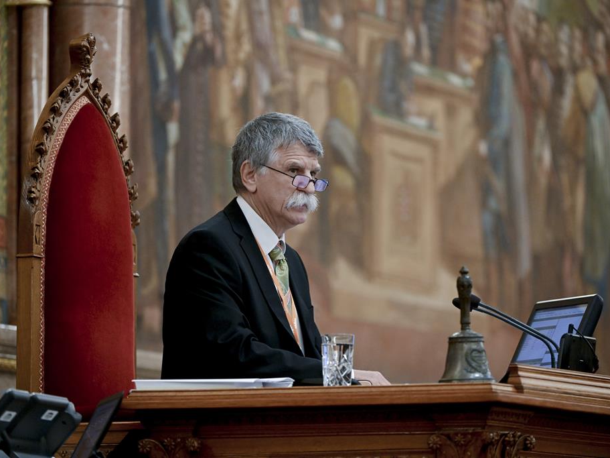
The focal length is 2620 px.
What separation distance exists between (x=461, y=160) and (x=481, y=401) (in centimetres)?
1476

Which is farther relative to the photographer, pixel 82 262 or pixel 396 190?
pixel 396 190

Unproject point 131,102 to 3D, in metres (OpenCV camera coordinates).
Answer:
(-0.99, -0.72, 14.91)

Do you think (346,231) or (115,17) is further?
(346,231)

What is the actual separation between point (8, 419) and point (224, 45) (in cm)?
1042

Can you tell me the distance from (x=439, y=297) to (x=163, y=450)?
1317cm

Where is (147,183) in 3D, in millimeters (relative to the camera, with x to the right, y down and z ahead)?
(-919, -266, 15273)

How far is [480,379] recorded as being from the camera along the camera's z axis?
644 cm

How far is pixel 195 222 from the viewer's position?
15.9 m

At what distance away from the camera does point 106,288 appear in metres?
9.05

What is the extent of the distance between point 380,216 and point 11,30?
22.8 ft

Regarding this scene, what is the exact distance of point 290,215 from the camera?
880cm

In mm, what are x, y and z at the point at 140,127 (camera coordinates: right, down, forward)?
(-954, -586, 15148)

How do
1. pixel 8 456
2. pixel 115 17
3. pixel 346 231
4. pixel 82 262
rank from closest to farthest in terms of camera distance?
pixel 8 456, pixel 82 262, pixel 115 17, pixel 346 231

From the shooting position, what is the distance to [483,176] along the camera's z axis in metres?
21.4

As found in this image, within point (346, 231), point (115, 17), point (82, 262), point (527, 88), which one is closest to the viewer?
point (82, 262)

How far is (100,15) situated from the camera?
43.7 feet

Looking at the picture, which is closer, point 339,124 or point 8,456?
point 8,456

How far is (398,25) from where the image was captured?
1994 cm

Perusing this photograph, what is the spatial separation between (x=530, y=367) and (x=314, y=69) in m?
11.8

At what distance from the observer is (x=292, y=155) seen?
29.0ft

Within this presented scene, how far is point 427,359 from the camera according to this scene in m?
19.6

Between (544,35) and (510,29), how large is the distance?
87cm
